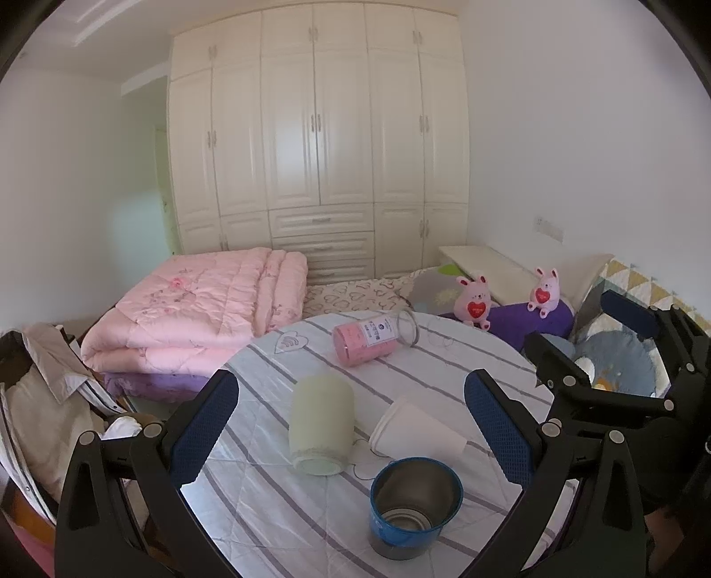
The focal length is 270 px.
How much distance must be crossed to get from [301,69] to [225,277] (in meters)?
1.573

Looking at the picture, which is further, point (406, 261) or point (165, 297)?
point (406, 261)

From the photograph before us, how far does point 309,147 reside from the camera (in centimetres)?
174.1

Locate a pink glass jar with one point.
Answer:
[371, 338]

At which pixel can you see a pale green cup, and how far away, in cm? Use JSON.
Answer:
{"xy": [321, 424], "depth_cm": 26.0}

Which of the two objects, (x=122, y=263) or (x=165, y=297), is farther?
(x=122, y=263)

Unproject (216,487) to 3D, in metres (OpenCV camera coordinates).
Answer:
(-0.151, 0.221, 0.225)

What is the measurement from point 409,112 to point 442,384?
1971mm

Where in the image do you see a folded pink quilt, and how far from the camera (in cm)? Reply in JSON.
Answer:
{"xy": [195, 320], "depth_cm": 85.4}

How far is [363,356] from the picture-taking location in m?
0.411

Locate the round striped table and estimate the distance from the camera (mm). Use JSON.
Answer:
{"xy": [444, 355], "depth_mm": 436}

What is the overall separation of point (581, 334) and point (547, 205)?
785 mm

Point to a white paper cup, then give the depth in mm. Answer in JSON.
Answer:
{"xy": [415, 431], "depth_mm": 248}

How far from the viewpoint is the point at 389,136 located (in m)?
1.743

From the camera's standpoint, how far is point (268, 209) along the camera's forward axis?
1.901 metres

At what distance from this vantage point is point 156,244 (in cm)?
272.4

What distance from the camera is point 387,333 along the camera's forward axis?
42.0 centimetres

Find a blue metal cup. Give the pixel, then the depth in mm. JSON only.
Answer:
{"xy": [413, 507], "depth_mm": 206}

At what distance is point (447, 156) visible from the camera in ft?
5.965

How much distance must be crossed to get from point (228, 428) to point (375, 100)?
207.0 centimetres

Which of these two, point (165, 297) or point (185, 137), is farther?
point (185, 137)

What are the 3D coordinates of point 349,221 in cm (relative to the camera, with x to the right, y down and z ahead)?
(0.1, -53.3, 199.5)

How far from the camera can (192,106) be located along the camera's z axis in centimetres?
147.2
